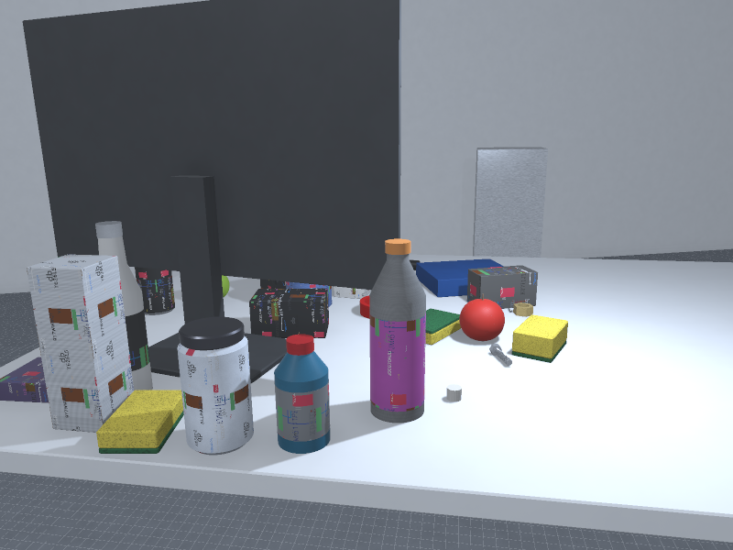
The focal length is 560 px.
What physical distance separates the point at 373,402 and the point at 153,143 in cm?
49.3

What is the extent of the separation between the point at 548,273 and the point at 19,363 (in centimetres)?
110.3

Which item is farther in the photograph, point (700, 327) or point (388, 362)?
point (700, 327)

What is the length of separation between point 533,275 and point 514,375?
347 millimetres

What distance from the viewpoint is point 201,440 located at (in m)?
0.604

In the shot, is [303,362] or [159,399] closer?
[303,362]

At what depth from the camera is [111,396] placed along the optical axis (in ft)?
2.201

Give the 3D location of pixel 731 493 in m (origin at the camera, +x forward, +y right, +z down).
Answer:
(0.540, 0.350, 0.210)

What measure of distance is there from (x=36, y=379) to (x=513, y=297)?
2.663ft

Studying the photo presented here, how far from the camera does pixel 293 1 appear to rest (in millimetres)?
698

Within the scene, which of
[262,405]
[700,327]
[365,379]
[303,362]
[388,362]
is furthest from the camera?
[700,327]

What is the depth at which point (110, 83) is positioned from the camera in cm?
82.8

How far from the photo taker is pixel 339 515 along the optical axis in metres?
1.518

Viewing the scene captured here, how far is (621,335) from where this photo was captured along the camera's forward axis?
3.123 ft

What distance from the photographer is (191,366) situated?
1.917 feet

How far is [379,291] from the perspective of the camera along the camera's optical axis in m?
0.651

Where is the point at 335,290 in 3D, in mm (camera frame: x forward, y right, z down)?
(1186, -65, 32)

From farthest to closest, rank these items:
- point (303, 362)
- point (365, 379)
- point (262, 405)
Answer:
point (365, 379), point (262, 405), point (303, 362)

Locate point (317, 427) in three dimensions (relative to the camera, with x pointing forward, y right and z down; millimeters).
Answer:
(613, -53, 166)

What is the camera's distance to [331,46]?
2.278 feet

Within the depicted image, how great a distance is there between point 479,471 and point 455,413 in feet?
0.400

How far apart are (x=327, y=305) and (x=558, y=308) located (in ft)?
1.496

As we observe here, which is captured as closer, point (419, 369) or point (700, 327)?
point (419, 369)
